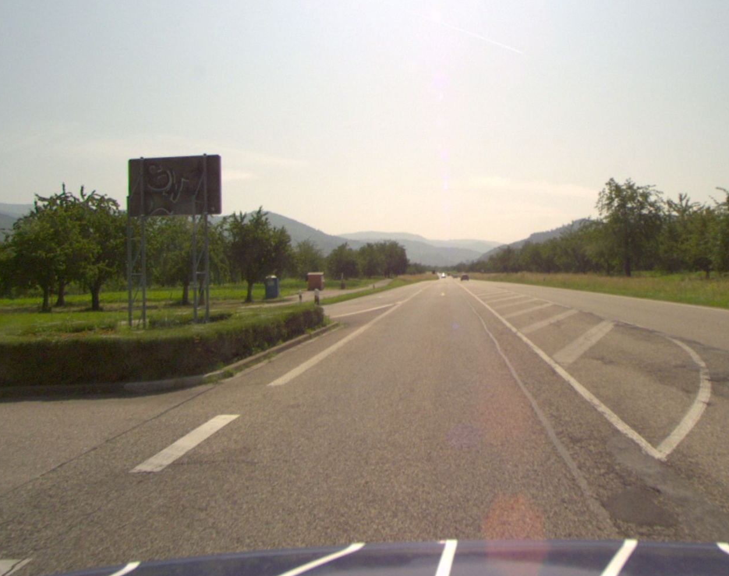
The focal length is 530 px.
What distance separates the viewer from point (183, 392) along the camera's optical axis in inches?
323

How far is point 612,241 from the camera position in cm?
5028

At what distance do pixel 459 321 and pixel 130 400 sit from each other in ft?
38.3

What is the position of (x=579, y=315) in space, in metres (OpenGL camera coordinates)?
(7.63, -0.98, -17.56)

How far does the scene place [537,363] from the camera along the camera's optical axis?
9.09 m

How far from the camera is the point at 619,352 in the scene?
9.68 metres

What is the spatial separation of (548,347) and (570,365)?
2166 millimetres

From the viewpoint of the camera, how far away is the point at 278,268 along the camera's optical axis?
160 feet

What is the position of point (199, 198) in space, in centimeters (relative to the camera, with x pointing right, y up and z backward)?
(-344, 197, -1233)

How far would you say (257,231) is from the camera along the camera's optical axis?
47.6m

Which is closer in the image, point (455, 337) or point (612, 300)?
point (455, 337)

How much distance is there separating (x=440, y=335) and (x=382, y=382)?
5650 mm

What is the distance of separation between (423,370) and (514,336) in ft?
15.8

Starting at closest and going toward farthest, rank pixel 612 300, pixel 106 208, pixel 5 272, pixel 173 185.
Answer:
pixel 173 185 → pixel 612 300 → pixel 5 272 → pixel 106 208

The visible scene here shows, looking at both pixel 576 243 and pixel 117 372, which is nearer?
pixel 117 372

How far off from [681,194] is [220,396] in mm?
59532

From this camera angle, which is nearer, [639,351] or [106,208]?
[639,351]

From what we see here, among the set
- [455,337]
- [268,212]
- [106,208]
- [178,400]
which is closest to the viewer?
[178,400]

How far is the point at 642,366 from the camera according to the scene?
8.33 m

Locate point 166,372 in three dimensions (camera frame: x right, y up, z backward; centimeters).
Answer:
(-274, -121, -829)

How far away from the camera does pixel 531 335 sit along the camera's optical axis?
12.9 m

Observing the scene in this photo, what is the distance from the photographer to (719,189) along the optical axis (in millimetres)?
29386

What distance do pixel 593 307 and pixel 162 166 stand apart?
52.9 feet
